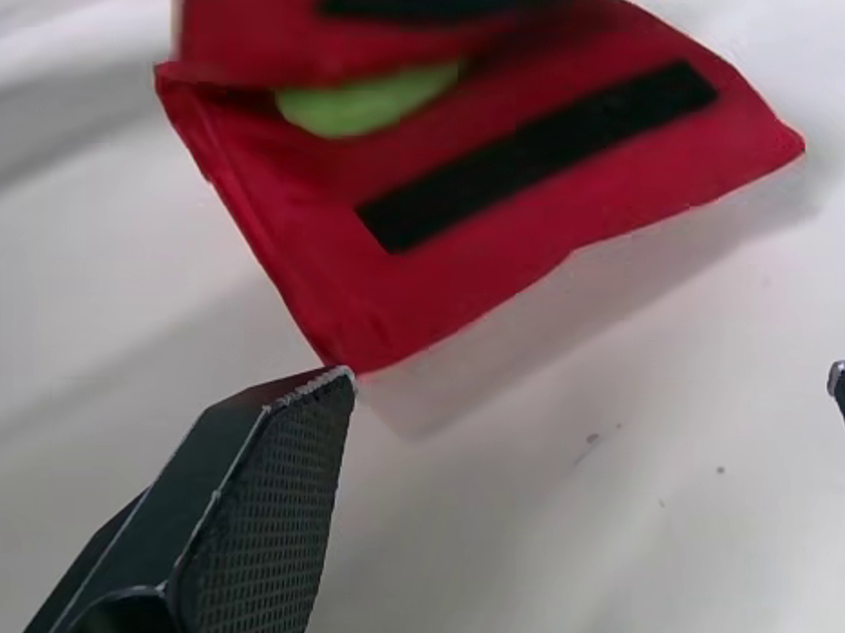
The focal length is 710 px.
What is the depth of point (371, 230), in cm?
20.9
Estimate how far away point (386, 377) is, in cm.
21.9
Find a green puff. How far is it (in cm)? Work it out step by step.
Position in the image: (368, 105)
Endpoints: (284, 118), (445, 91)
Span in the image = √((445 − 284)² + (118 − 91)²) = 163 px
Physical span ≈ 5.4 cm
Depth = focal length × physical span / span in the image = 710 × 5.4 / 163 = 23.5 cm
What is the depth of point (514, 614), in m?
0.175
